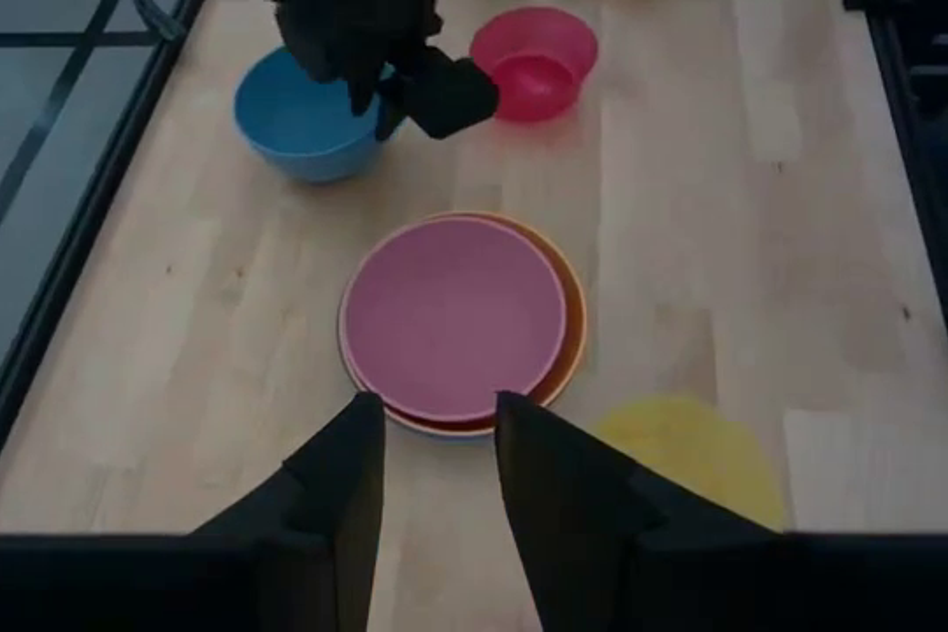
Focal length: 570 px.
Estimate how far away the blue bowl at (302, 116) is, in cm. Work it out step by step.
Real span ~ 14.5 cm
Opposite edges: (237, 87), (375, 157)
Span in pixels = sqrt((375 - 237)**2 + (157 - 87)**2) = 155 px
Distance from the camera = focal length * real span / span in pixels = 570 * 14.5 / 155 = 53.3 cm
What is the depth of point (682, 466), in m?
0.398
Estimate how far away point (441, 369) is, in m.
0.387
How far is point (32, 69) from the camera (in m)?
1.715
